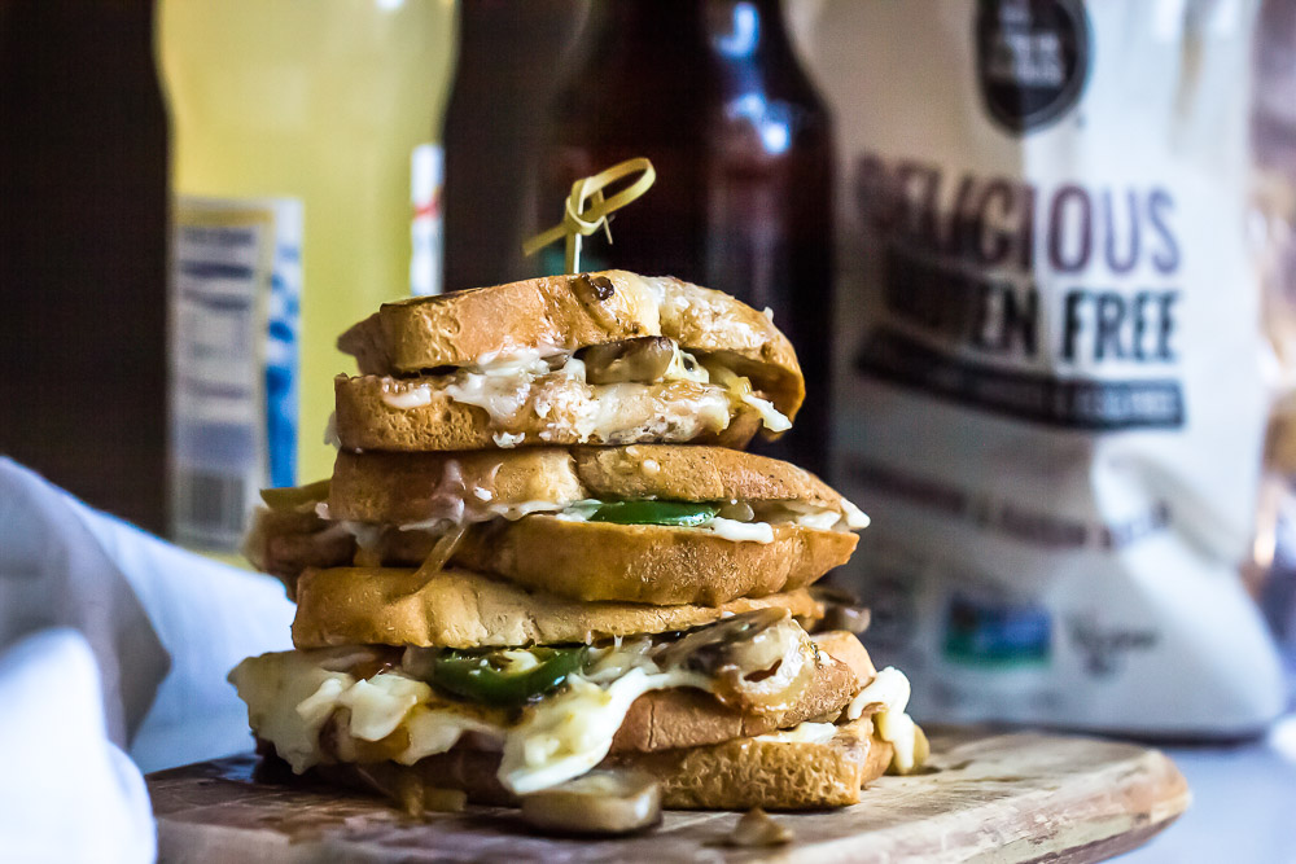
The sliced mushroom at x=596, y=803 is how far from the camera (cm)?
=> 37.0
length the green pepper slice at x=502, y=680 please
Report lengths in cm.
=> 2.7
